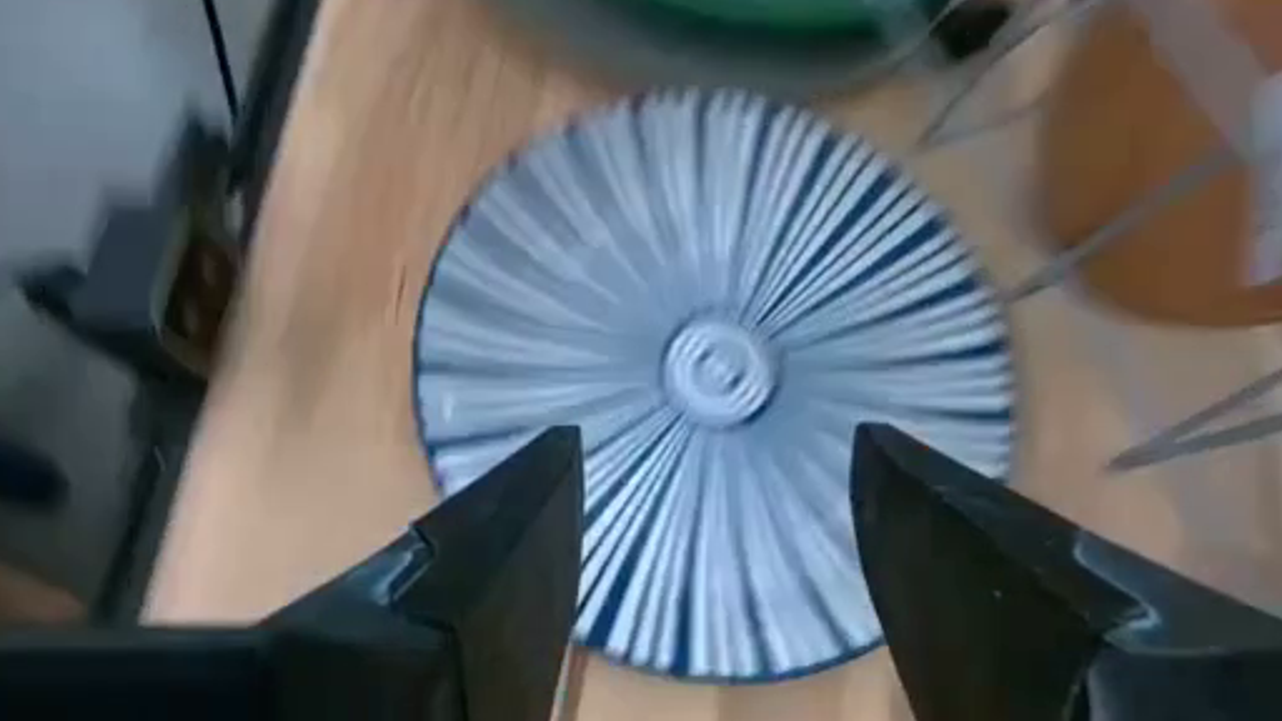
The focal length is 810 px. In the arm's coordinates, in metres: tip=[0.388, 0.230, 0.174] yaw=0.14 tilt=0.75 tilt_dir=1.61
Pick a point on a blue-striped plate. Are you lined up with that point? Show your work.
Blue-striped plate: pixel (712, 374)
Going straight down, the gripper lands at: (627, 583)
Error right in the image ≈ 0.031 m
Error up in the image ≈ 0.076 m
Image right, in the arm's axes = (cos(yaw), sin(yaw)) = (cos(0.14), sin(0.14)) = (0.990, 0.140)
Image up, in the arm's axes = (-sin(yaw), cos(yaw)) = (-0.140, 0.990)
Move = error right · image right + error up · image up = 0.031 · (0.990, 0.140) + 0.076 · (-0.140, 0.990) = (0.020, 0.080) m
New position = tip + move = (0.388, 0.230) + (0.020, 0.080) = (0.408, 0.310) m
Distance to move = √(0.020² + 0.080²) = 0.082 m
Lined up (within 0.02 m)? 0.082 ≥ 0.02, so no
